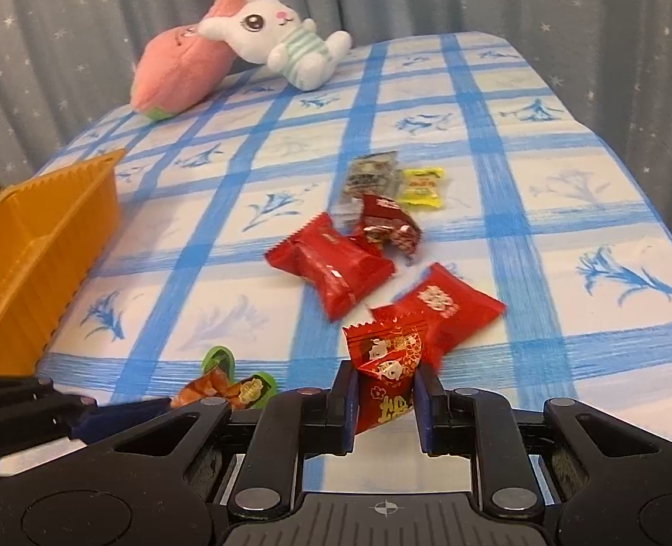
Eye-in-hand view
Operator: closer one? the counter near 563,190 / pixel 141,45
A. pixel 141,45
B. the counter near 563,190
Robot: B
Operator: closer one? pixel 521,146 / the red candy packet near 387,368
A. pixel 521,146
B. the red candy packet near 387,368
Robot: B
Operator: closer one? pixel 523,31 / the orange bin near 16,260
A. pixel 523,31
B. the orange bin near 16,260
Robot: B
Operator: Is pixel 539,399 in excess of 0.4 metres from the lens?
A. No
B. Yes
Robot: A
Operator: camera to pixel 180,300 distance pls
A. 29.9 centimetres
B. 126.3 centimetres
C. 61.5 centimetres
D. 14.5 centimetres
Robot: A
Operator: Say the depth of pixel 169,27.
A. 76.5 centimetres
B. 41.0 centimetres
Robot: A
